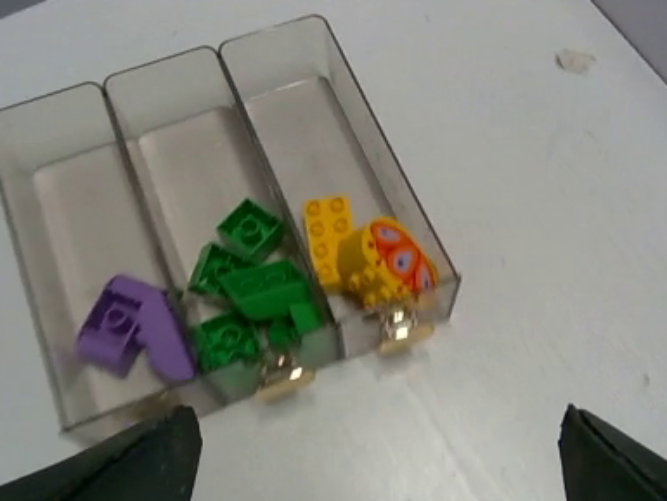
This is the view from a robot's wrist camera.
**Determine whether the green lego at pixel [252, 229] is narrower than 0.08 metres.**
yep

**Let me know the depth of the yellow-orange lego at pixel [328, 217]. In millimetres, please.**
Approximately 462 millimetres.

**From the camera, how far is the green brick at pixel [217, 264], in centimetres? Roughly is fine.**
About 44 centimetres from the camera.

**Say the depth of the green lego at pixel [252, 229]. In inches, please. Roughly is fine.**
It's 18 inches away.

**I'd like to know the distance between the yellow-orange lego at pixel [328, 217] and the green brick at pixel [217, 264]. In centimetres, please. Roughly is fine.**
Roughly 8 centimetres.

